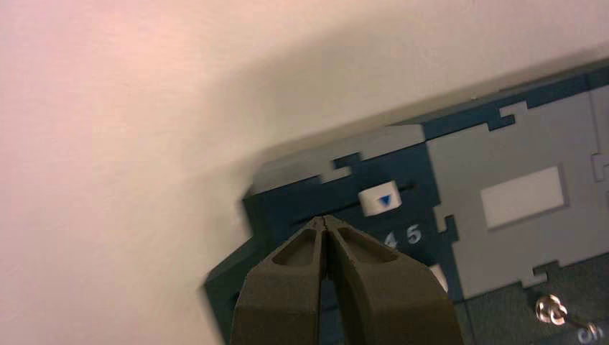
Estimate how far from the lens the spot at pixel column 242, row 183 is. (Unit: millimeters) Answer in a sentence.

The range from the camera to the spot at pixel column 242, row 183 is 256 millimeters.

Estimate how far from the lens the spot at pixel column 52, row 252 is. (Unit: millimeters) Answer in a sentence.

The range from the camera to the spot at pixel column 52, row 252 is 254 millimeters.

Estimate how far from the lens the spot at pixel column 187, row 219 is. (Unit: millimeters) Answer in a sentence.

The range from the camera to the spot at pixel column 187, row 219 is 257 millimeters.

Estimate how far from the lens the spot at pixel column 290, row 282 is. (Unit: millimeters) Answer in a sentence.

The range from the camera to the spot at pixel column 290, row 282 is 80 millimeters.

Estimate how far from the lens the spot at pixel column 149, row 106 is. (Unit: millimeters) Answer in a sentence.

The range from the camera to the spot at pixel column 149, row 106 is 245 millimeters.

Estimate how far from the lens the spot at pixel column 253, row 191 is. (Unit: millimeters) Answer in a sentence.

The range from the camera to the spot at pixel column 253, row 191 is 173 millimeters.

